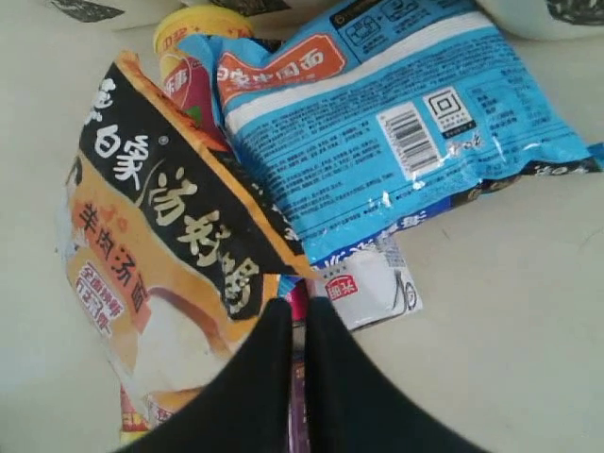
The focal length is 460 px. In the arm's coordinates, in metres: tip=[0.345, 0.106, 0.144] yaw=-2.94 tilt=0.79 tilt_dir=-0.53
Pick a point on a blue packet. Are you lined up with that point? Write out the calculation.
Blue packet: at (399, 108)
Going straight down, the gripper lands at: (469, 304)
Error right in the image ≈ -0.010 m
Error up in the image ≈ 0.089 m
Image right, in the arm's axes = (cos(yaw), sin(yaw)) = (cos(-2.94), sin(-2.94)) = (-0.980, -0.200)
Image up, in the arm's axes = (-sin(yaw), cos(yaw)) = (0.200, -0.980)
Move = error right × image right + error up × image up = -0.010 × (-0.980, -0.200) + 0.089 × (0.200, -0.980) = (0.028, -0.085) m
Target = tip + move = (0.345, 0.106) + (0.028, -0.085) = (0.373, 0.021) m
Length of the move = √(0.028² + (-0.085)²) = 0.089 m
Lined up (within 0.02 m)? 0.089 ≥ 0.02, so no
